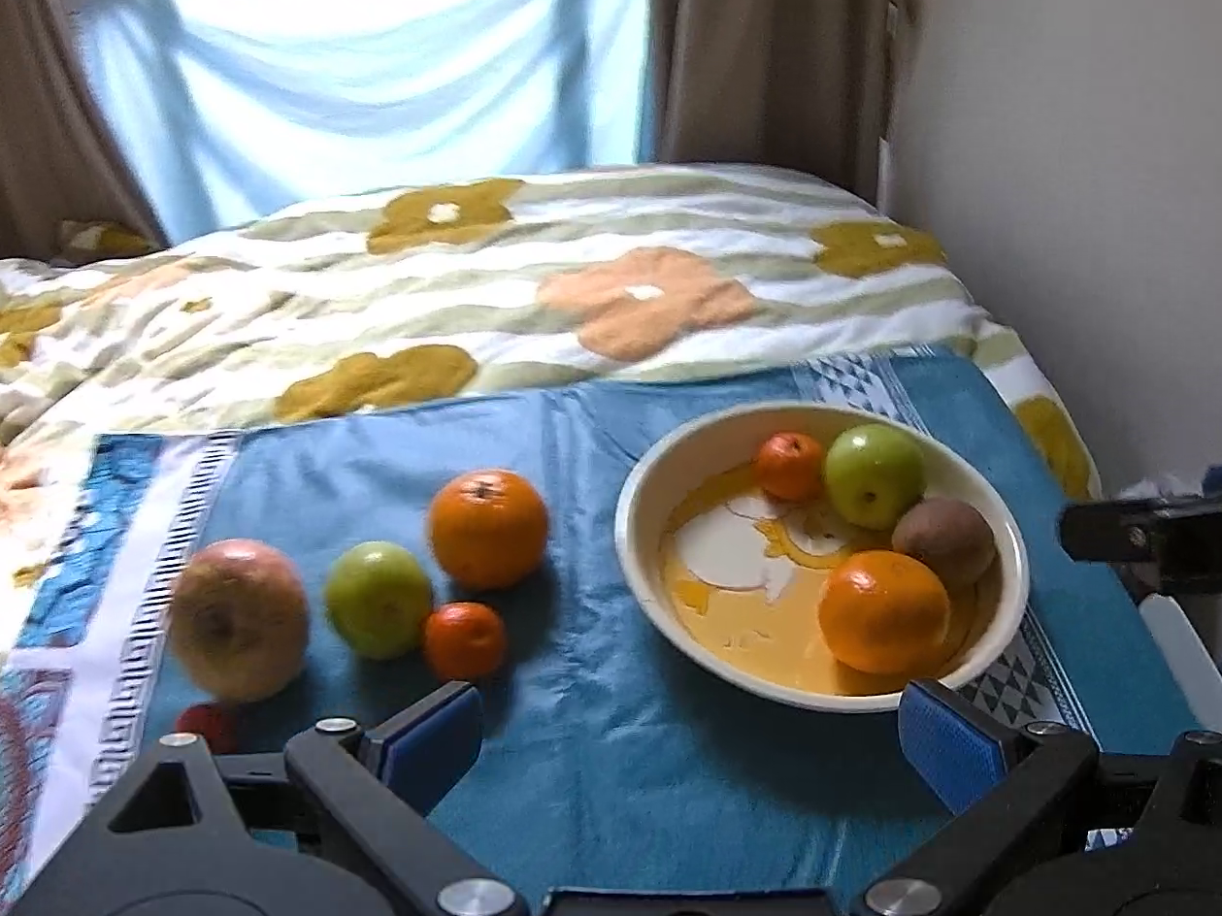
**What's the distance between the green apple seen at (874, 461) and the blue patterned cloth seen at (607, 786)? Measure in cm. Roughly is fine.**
Around 20 centimetres.

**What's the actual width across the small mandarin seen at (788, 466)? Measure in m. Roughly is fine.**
Around 0.04 metres.

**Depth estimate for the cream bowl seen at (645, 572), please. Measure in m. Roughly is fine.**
Around 0.33 metres.

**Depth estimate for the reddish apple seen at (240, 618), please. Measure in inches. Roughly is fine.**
Around 10 inches.

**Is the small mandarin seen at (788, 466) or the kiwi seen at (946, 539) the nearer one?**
The kiwi.

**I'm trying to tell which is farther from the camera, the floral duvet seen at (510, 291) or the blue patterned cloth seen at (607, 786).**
The floral duvet.

